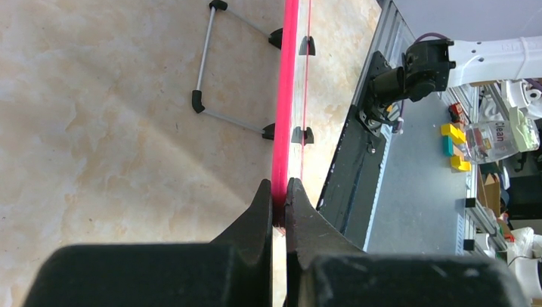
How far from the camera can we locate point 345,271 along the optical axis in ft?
0.105

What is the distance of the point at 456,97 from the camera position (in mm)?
998

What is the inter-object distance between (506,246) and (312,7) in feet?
3.110

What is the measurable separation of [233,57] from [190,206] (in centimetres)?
19.9

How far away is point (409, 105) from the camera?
0.754 m

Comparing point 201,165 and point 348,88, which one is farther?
point 348,88

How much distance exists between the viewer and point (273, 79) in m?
0.465

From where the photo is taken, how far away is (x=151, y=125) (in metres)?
0.333

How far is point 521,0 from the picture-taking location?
697 mm

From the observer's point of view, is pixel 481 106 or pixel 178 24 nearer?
pixel 178 24

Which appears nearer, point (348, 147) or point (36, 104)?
point (36, 104)

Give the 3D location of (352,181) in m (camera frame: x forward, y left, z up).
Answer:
(0.545, -0.137, -0.047)

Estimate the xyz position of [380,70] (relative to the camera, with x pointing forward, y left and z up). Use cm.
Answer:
(67.8, -23.2, 17.5)

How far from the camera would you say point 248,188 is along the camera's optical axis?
1.317 feet

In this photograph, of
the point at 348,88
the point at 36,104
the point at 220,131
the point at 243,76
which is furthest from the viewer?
the point at 348,88

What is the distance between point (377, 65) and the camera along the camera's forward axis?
67.7cm

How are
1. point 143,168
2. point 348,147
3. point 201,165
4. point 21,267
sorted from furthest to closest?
point 348,147 → point 201,165 → point 143,168 → point 21,267

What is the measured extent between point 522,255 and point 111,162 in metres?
1.194

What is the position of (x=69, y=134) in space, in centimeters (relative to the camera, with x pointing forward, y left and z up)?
(28.3, 17.2, 1.7)

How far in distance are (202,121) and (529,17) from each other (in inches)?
31.90

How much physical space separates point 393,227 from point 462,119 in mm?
551

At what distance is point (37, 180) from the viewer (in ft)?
0.861

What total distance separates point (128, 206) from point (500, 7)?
877 mm
